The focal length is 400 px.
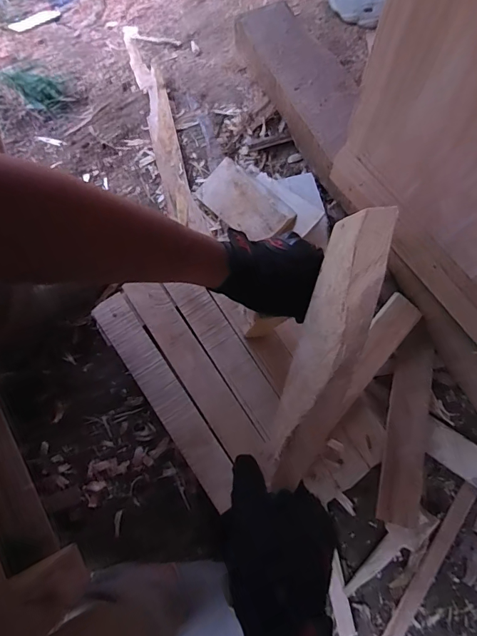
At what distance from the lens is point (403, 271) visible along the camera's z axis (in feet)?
2.084

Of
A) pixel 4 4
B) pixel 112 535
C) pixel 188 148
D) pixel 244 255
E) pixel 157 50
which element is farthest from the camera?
pixel 4 4

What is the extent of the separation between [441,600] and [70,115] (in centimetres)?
111.4

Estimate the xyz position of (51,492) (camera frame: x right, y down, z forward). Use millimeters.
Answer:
(-280, 261, 607)

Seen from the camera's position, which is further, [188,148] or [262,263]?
[188,148]

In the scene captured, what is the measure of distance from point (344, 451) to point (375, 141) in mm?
439

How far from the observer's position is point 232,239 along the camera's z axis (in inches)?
16.13

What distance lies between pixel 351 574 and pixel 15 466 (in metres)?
0.514

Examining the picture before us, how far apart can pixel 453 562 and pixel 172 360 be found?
1.675 feet

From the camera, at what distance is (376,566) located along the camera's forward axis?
1.878 feet

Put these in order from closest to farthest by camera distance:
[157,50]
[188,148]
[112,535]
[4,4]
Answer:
[112,535]
[188,148]
[157,50]
[4,4]

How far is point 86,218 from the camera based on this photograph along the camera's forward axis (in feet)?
0.970

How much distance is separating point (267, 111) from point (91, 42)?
2.077ft

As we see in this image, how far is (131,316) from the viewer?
628mm

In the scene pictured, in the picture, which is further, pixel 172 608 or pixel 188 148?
pixel 188 148

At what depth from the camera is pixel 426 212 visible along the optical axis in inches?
21.07

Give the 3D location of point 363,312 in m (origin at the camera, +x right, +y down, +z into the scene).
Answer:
(0.102, -0.005, 0.328)

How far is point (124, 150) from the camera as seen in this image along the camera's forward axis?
80.8cm

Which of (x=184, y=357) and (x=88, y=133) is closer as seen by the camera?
(x=184, y=357)

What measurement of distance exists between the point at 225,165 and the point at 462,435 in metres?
0.597

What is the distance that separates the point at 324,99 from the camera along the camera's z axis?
2.292ft

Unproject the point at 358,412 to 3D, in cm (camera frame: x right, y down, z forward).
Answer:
(18.3, 14.3, 60.7)

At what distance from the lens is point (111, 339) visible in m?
0.614
